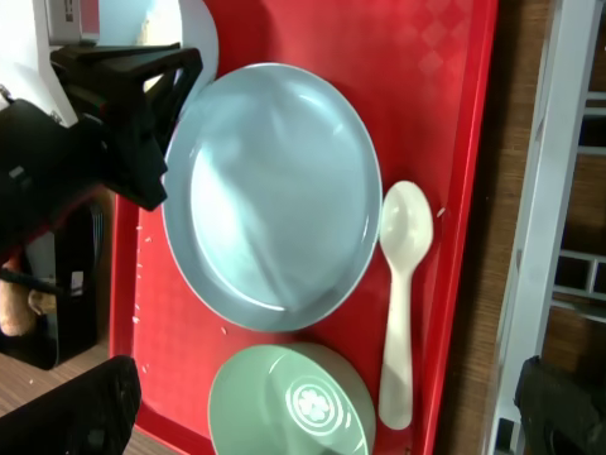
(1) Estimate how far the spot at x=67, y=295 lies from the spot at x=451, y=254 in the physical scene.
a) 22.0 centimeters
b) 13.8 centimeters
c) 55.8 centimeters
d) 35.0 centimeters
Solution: d
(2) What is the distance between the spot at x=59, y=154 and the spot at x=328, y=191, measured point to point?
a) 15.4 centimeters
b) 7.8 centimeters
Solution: a
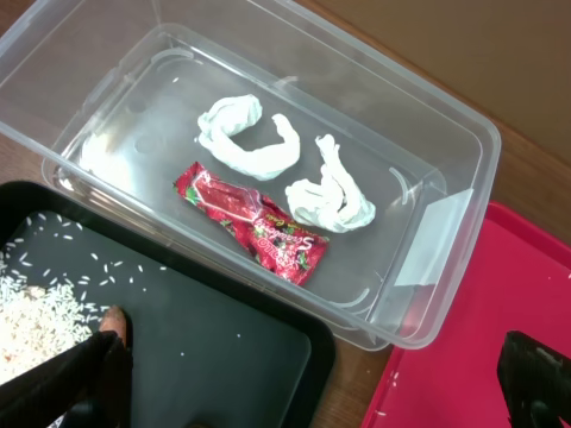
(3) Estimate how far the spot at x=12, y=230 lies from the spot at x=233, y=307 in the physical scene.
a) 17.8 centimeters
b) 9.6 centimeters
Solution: a
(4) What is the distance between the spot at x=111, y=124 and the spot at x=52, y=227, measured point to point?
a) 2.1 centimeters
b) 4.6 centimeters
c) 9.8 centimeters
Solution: c
